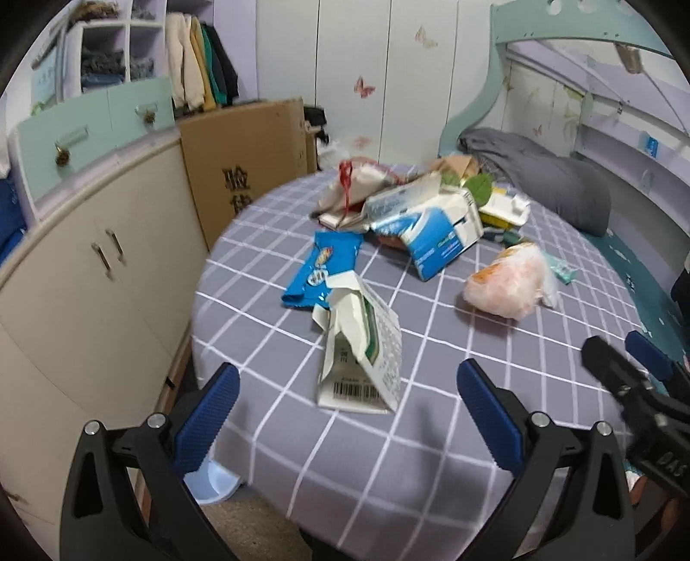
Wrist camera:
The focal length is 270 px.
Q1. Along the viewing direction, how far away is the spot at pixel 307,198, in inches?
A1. Approximately 14.0 inches

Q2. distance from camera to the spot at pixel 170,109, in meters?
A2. Approximately 0.731 meters

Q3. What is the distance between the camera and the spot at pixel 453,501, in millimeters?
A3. Approximately 97 millimeters

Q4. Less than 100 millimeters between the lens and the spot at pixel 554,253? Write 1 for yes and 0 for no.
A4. 0

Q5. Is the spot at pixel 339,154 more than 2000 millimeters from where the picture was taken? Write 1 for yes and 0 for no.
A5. 0

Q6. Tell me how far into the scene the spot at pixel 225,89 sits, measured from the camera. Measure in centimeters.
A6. Approximately 86.5 centimeters

